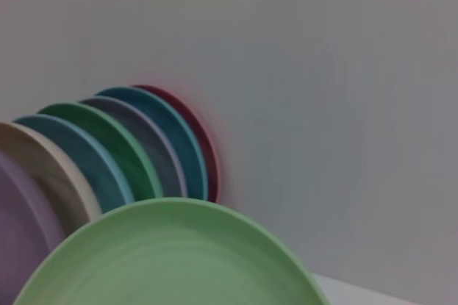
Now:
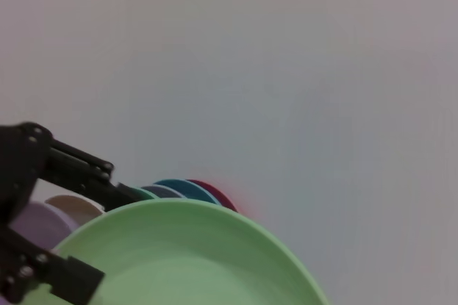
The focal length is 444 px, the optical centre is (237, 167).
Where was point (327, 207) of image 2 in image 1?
[299, 112]
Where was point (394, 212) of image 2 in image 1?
[371, 115]
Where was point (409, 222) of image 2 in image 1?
[387, 124]
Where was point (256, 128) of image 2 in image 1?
[213, 24]
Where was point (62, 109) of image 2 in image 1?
out of view
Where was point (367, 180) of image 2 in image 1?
[342, 80]
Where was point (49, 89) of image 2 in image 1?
out of view
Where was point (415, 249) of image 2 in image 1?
[393, 152]
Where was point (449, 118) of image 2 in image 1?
[437, 4]
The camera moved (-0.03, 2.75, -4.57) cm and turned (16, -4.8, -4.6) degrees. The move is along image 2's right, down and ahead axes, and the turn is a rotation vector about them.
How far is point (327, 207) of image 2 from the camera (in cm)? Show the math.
Same point in image 1: (299, 112)
Lens distortion: small
With the camera's turn undone = (299, 112) rotated by (-16, 4.8, 4.6) degrees = (337, 244)
Shift in y = 244 - 207 = 37 px
Pixels from centre = 244 - 167 = 77 px
Depth = (focal length * move down - pixels from centre * move ahead) / shift = (444 * 2.75 - 77 * (-4.57)) / 37 = (1221 - (-351.89)) / 37 = 1572.89 / 37 = 42.5 cm
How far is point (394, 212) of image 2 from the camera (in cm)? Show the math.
Same point in image 1: (371, 115)
Lens distortion: small
With the camera's turn undone = (371, 115) rotated by (-16, 4.8, 4.6) degrees = (413, 253)
Shift in y = 253 - 212 = 41 px
Pixels from centre = 253 - 167 = 86 px
Depth = (focal length * move down - pixels from centre * move ahead) / shift = (444 * 2.75 - 86 * (-4.57)) / 41 = (1221 - (-393.02)) / 41 = 1614.02 / 41 = 39.4 cm
